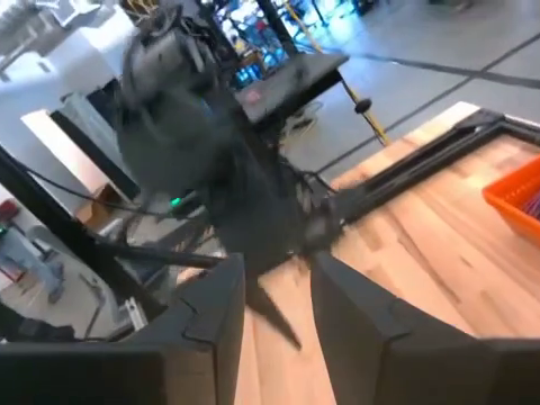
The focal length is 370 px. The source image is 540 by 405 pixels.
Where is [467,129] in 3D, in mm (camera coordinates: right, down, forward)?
(353, -130, 678)

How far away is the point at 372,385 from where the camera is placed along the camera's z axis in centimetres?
6.9

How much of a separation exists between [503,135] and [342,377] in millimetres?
688

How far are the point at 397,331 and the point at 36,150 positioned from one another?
5748 mm

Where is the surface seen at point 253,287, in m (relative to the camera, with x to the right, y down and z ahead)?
(-0.014, 0.068, 0.293)

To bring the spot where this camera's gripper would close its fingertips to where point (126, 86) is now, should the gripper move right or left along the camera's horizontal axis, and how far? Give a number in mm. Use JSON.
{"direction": "left", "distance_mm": 93}

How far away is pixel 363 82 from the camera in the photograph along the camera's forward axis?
3917mm

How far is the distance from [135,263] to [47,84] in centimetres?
510.9

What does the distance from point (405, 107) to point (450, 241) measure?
266.1cm

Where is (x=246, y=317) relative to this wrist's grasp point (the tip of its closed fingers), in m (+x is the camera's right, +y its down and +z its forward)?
(-0.044, 0.183, 0.526)

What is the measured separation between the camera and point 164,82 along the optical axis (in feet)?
0.730

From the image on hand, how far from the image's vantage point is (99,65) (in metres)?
4.880

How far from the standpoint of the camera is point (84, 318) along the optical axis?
2998mm

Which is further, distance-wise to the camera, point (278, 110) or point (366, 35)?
point (366, 35)

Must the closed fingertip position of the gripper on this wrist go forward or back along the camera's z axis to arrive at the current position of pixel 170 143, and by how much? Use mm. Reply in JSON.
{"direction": "forward", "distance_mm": 115}

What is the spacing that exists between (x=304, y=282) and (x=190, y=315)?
57.7 cm

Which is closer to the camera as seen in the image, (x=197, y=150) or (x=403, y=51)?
(x=197, y=150)

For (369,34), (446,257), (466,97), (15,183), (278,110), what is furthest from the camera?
(369,34)

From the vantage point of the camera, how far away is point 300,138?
368.1 centimetres

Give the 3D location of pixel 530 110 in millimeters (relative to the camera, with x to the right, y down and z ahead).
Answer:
(1406, -496, 2063)

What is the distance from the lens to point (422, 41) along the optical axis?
3.866 metres

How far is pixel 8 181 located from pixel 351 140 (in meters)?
2.714

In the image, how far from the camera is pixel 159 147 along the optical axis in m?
0.225

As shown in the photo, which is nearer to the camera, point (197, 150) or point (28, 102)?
point (197, 150)

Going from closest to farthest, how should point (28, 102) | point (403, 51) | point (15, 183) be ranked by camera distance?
point (15, 183)
point (403, 51)
point (28, 102)

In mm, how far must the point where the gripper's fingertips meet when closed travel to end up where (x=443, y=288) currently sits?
433

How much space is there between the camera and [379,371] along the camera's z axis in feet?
0.219
